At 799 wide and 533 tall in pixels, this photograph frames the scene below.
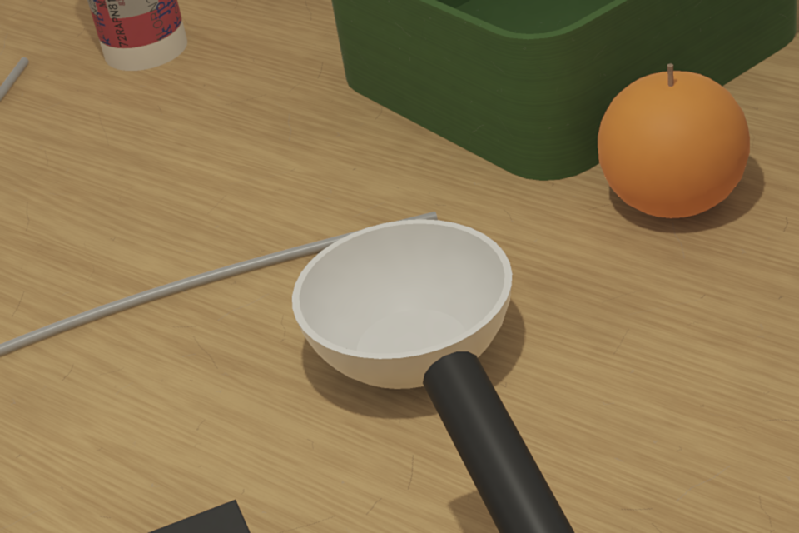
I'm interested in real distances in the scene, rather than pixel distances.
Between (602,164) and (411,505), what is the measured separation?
0.646 feet

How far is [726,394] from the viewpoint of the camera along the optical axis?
605mm

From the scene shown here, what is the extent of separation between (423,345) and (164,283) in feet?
0.46

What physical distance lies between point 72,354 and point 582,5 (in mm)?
363

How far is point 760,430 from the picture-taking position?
58.7 cm

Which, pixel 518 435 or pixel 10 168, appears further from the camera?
pixel 10 168

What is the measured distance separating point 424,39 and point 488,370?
0.641 ft

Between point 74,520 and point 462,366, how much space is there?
179 mm

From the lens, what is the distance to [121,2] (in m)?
0.86

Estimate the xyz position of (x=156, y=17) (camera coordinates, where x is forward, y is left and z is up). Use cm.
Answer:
(87.1, 13.9, 14.3)

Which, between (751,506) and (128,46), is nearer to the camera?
(751,506)

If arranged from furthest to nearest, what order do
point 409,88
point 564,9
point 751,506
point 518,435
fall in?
point 564,9 > point 409,88 > point 751,506 > point 518,435

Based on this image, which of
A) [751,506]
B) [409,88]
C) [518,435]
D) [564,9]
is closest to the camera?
[518,435]

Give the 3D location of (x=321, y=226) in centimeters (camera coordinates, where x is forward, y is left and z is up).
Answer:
(73.6, 3.8, 2.0)

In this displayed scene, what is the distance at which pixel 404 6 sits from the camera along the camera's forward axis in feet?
2.47

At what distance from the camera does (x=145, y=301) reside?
70.5 cm

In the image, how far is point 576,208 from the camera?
718 mm

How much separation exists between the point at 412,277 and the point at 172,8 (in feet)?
0.97

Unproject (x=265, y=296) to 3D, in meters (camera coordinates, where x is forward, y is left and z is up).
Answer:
(0.697, 0.061, -0.014)

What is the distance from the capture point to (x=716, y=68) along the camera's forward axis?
77.5 centimetres

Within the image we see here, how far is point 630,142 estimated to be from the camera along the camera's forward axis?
669 millimetres

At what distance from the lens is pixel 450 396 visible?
52.1cm
